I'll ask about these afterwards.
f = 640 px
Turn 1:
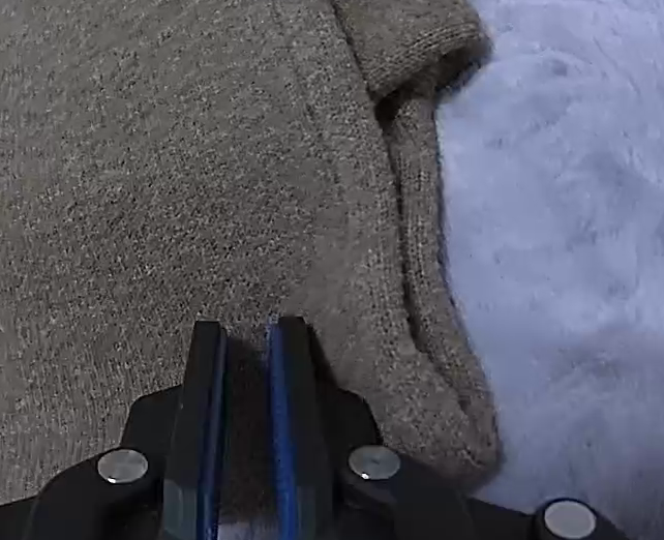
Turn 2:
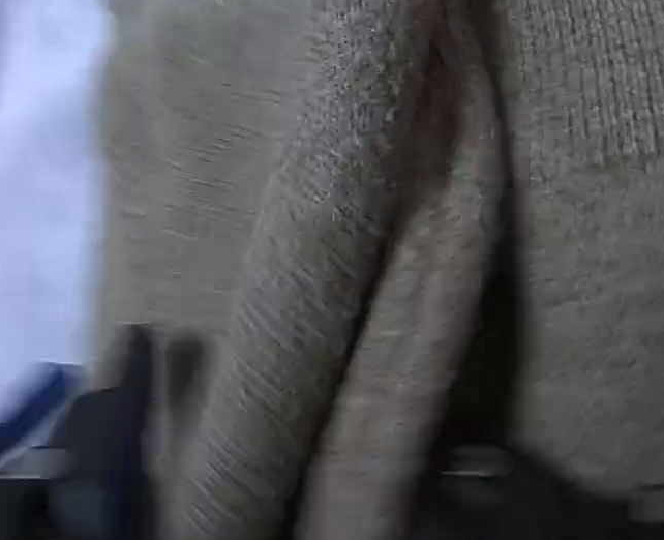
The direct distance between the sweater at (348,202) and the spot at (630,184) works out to 2.0 in.
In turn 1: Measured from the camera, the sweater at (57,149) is 5.2 in away.
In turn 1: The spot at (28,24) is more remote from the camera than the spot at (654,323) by 2.3 in.
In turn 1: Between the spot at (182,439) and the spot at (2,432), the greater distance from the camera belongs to the spot at (2,432).
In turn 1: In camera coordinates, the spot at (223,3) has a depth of 5.1 in.
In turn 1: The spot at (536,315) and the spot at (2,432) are 4.1 in apart.
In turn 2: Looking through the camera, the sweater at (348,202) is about 3.7 in away.
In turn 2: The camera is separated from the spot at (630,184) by 4.0 in.
